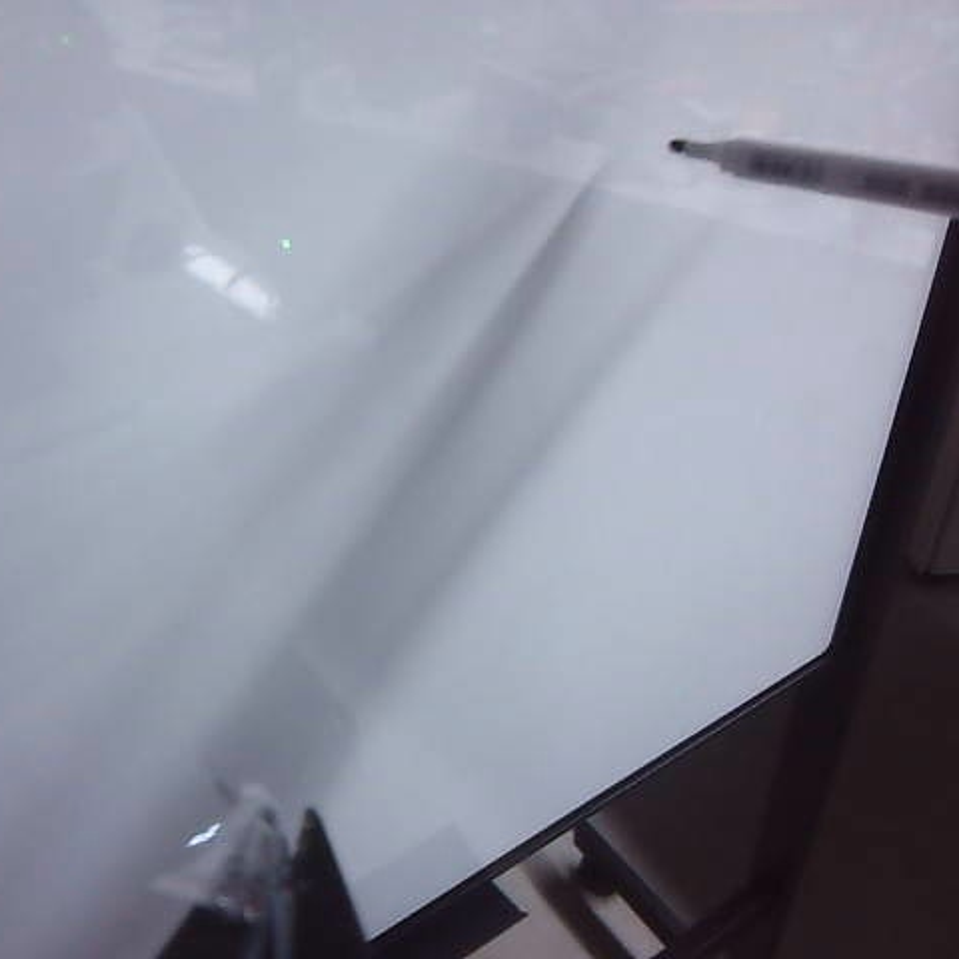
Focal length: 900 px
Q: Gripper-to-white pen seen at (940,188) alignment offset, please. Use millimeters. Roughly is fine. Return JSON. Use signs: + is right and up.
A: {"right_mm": 171, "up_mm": 26}
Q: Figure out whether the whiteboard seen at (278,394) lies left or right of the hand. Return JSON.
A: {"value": "left"}
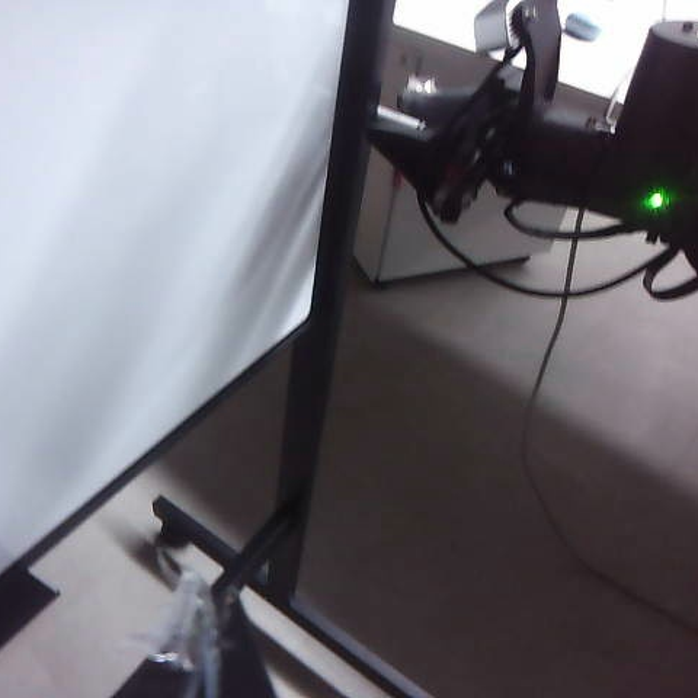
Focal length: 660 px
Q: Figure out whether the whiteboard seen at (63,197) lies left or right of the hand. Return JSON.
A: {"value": "left"}
